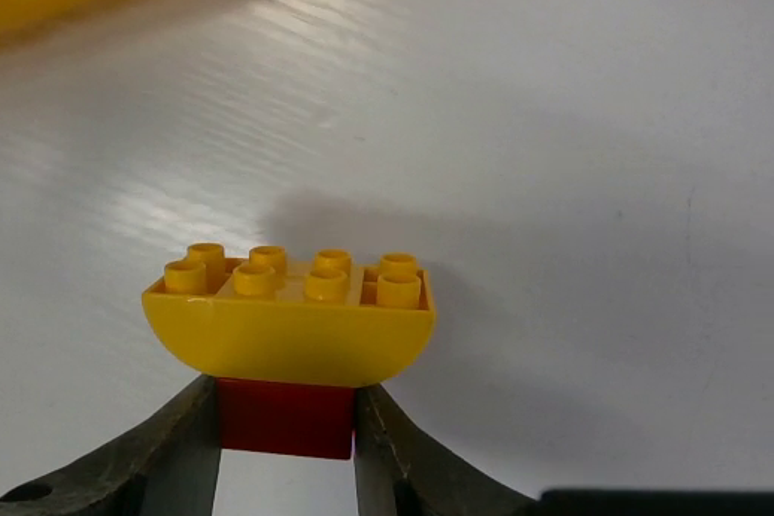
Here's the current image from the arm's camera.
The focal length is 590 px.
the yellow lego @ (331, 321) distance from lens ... 12.0 centimetres
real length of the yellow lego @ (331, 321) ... 6.1 centimetres
